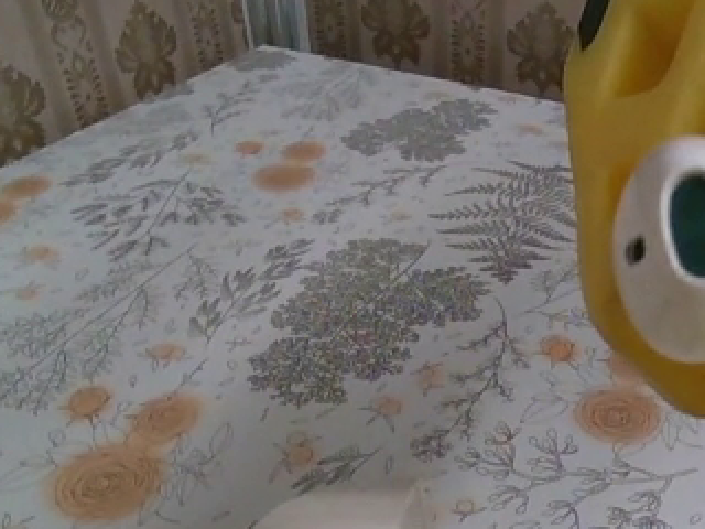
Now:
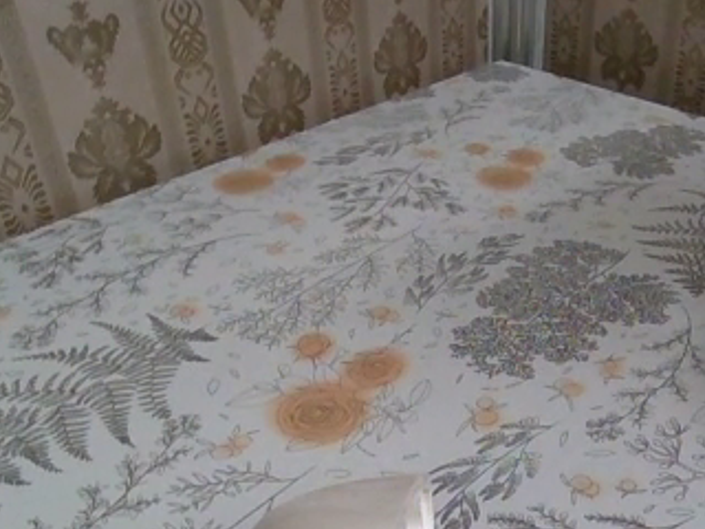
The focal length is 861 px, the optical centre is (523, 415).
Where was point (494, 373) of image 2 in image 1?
[302, 402]
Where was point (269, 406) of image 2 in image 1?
[44, 484]
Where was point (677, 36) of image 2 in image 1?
[447, 5]
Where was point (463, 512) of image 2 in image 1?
out of view
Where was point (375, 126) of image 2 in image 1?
[129, 133]
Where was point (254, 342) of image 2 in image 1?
[15, 409]
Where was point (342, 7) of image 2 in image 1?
[66, 1]
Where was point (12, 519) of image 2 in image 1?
out of view
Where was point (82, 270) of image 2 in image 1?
out of view
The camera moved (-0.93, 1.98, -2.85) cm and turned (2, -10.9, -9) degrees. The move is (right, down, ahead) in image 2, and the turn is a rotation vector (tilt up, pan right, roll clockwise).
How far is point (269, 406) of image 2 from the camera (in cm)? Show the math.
Match in image 1: (44, 484)
Lens distortion: small
With the camera's turn undone = (44, 484) rotated by (-2, 10.9, 9) degrees = (232, 450)
Parallax in y = 450 - 406 = 44 px
Pixels from centre = 450 - 415 = 35 px
Depth = (focal length · move down - pixels from centre · move ahead) / parallax = (861 · 1.98 - 35 · (-2.85)) / 44 = (1704.78 - (-99.75)) / 44 = 1804.53 / 44 = 41.0 cm
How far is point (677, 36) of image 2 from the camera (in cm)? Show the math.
Match in image 1: (447, 5)
Lens distortion: small
With the camera's turn undone = (447, 5) rotated by (-2, 10.9, 9) degrees = (673, 44)
Parallax in y = 44 - 36 = 8 px, too small to triangulate
Estimated depth ≈ 76.4 cm
